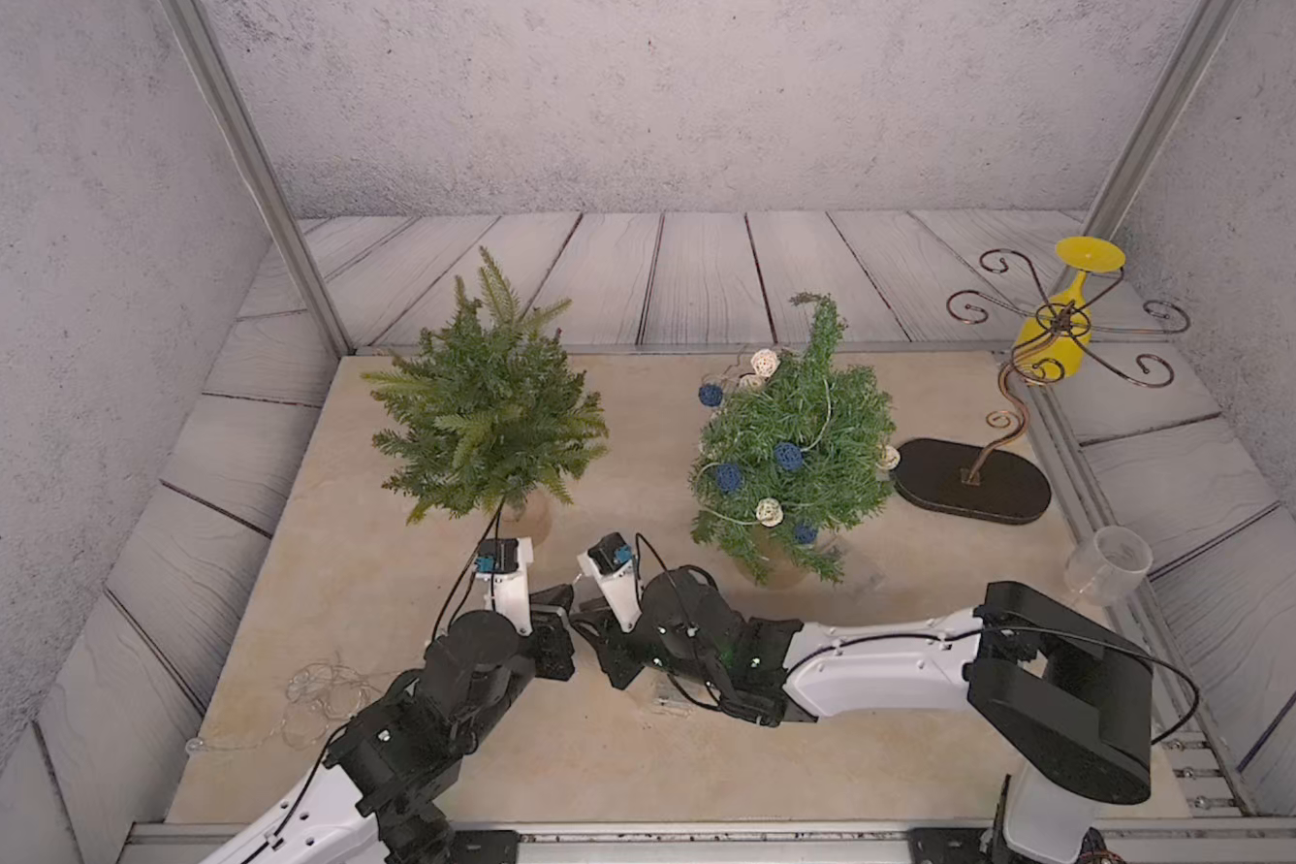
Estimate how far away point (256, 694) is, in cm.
86.7
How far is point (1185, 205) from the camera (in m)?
0.927
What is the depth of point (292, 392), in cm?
111.6
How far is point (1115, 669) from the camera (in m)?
0.481
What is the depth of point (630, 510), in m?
1.031
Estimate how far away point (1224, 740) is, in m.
0.872
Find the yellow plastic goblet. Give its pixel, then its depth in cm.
(1053, 341), 83.9 cm
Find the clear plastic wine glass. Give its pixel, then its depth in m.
(1119, 557), 0.781 m
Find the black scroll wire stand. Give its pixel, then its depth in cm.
(1062, 332), 82.3 cm
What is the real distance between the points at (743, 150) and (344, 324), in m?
0.717
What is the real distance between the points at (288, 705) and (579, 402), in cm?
48.7
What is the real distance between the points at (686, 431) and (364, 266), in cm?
64.3
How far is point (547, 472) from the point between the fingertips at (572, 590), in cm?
13.0
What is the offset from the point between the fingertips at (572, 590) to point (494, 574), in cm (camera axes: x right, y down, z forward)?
-5.9, -4.4, -11.8
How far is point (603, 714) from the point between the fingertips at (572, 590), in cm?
17.5
